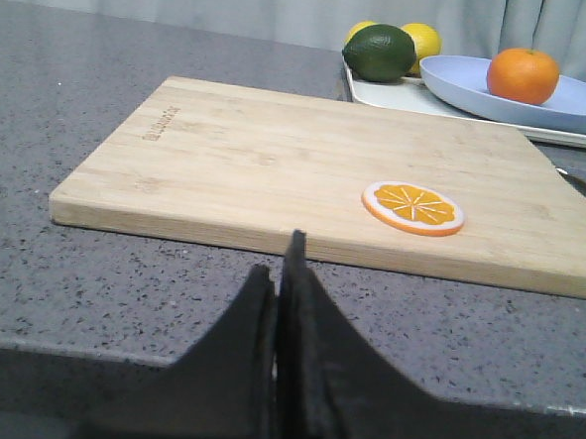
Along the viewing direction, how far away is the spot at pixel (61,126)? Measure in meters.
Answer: 0.360 m
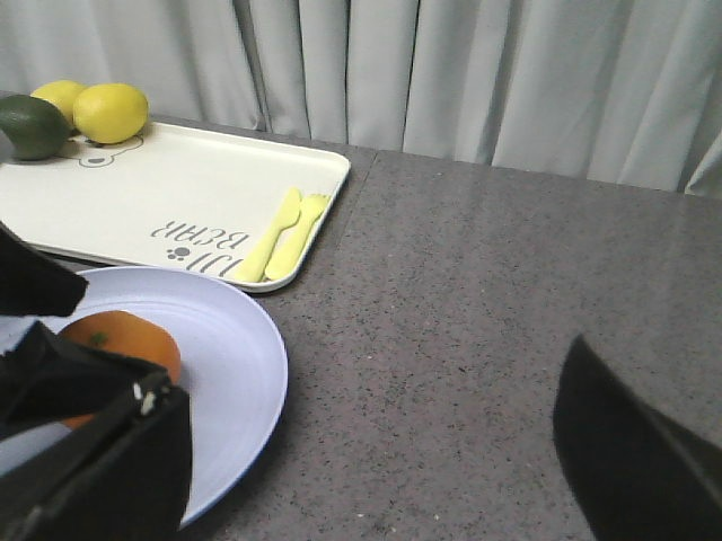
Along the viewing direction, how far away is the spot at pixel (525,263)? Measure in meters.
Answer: 0.519 m
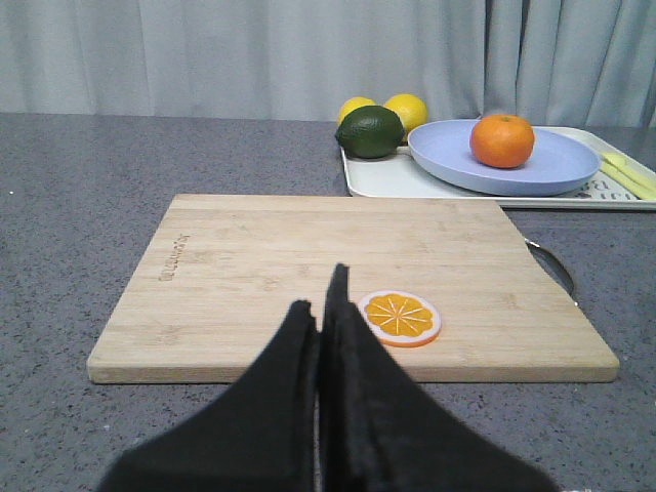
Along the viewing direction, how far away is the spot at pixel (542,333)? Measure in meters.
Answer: 0.341 m
